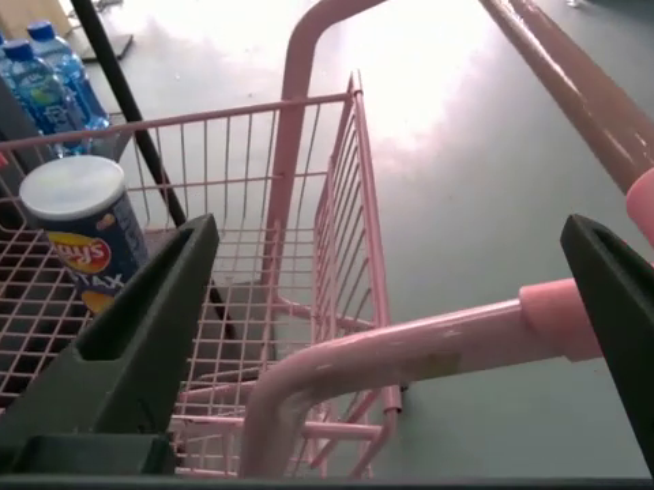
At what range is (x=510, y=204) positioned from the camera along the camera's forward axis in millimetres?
1444

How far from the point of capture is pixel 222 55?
2.324 metres

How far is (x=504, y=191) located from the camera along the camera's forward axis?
1489mm

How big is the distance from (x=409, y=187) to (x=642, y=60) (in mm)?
1498

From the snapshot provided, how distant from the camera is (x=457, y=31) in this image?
228.1 centimetres

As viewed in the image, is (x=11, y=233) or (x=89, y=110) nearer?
(x=11, y=233)

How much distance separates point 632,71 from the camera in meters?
1.983

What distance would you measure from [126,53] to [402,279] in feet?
6.563

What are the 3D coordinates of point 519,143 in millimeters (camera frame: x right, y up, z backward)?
(734, 386, -1648)

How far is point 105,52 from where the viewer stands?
0.640 metres

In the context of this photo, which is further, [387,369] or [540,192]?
[540,192]

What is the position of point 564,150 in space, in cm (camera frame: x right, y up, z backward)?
(88.7, 35.4, -160.4)

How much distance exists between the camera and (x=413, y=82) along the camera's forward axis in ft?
6.543

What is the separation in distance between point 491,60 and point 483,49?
11.5 cm

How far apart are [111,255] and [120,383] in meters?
0.308

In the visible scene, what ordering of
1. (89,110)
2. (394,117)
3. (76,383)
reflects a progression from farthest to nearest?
1. (394,117)
2. (89,110)
3. (76,383)

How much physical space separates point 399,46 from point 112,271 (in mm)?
2193

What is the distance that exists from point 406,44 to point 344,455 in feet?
6.581

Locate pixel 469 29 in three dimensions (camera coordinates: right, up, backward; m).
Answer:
(0.751, 1.141, -2.293)

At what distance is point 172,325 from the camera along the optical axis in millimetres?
99

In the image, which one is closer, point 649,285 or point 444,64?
point 649,285

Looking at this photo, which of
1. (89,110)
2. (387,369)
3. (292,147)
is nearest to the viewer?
(387,369)

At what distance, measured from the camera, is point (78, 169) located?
346 millimetres
